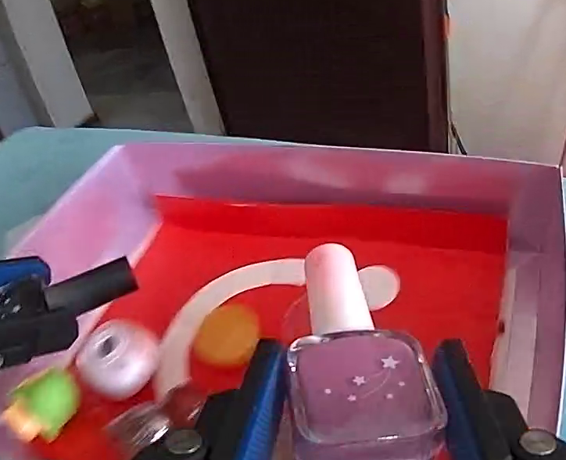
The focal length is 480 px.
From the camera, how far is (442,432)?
91mm

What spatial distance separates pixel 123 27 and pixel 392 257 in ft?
14.27

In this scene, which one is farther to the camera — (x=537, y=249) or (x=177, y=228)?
(x=177, y=228)

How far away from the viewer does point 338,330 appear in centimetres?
11.7

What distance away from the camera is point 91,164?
1.613ft

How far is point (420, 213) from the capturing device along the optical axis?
0.886ft

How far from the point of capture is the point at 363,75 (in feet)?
3.28

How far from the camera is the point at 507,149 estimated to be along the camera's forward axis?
4.064ft

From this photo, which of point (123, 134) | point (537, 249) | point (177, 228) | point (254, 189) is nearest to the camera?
point (537, 249)

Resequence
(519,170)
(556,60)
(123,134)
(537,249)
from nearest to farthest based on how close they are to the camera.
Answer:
1. (519,170)
2. (537,249)
3. (123,134)
4. (556,60)

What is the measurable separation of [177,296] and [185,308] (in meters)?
0.01

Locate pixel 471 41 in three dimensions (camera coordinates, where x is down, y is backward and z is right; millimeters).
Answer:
(-482, -1081, 463)

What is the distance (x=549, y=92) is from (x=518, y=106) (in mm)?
98

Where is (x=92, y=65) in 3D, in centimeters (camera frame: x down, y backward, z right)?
(-130.5, -351.2, -157.7)

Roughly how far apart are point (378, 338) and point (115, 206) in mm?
293

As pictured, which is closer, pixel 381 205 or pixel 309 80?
pixel 381 205

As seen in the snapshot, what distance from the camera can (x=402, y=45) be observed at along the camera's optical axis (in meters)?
0.87

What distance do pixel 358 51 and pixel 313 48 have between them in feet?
0.46

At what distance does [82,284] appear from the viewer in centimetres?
19.9

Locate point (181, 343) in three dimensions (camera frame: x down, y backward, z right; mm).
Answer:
(68, -283, -63)

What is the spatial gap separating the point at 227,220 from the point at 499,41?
1016 mm

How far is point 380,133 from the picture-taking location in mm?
1077

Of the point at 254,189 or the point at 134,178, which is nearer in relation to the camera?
the point at 254,189
